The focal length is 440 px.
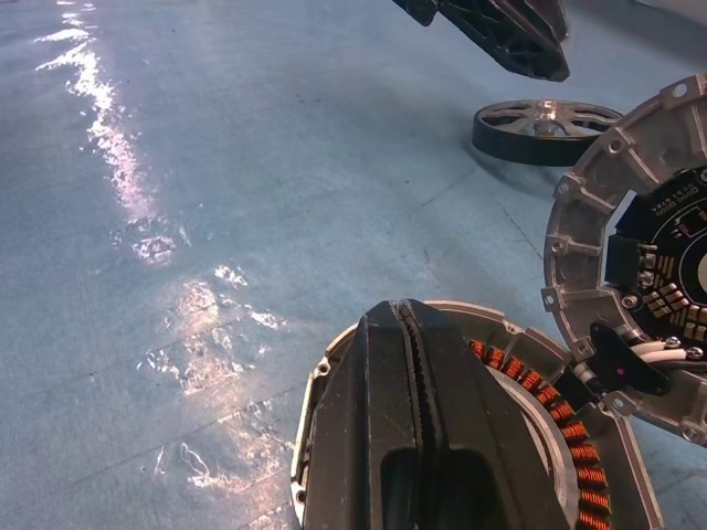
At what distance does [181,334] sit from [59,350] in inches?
1.64

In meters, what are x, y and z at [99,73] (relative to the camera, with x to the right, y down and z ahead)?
(-0.162, -0.128, 0.284)

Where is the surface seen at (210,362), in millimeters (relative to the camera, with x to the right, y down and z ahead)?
(-49, 34, 157)

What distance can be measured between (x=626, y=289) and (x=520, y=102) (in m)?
0.187

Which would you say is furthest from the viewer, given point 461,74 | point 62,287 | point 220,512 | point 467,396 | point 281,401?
point 461,74

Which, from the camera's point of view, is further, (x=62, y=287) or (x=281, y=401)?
(x=62, y=287)

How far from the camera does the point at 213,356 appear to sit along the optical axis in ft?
0.521

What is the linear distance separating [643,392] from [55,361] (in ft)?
0.612

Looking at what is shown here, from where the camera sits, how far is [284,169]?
234mm

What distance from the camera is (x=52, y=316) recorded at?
6.38 inches

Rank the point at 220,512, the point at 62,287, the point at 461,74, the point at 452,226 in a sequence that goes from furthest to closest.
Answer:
the point at 461,74
the point at 452,226
the point at 62,287
the point at 220,512

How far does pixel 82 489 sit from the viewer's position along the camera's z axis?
12.6 centimetres

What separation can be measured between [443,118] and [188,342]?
8.45 inches

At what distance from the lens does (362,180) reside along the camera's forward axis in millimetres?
233

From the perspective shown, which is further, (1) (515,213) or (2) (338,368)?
(1) (515,213)

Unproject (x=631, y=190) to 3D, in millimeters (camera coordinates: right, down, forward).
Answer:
(77, -21, 116)

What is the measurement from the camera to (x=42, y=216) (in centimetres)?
19.4

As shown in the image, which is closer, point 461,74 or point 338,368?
point 338,368

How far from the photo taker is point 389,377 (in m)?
0.072

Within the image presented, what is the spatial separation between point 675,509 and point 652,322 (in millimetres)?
69

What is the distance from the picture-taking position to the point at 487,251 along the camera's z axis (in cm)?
20.6

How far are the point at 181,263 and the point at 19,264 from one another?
6.4 centimetres

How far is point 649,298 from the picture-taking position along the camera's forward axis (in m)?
0.119
